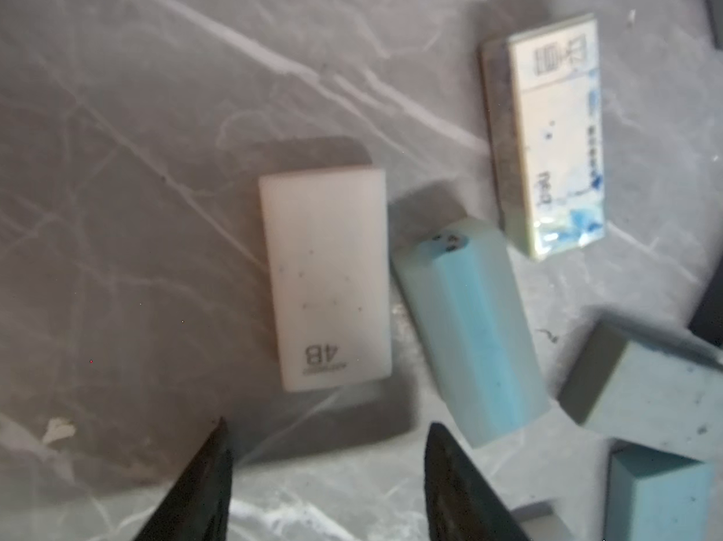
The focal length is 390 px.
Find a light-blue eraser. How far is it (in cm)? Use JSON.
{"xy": [454, 271], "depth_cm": 7.7}
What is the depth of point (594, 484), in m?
0.12
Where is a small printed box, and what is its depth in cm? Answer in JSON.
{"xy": [538, 65], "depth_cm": 7.1}
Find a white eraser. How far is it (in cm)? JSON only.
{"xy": [322, 207], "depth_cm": 7.5}
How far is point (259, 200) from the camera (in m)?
0.08
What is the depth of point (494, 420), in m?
0.09
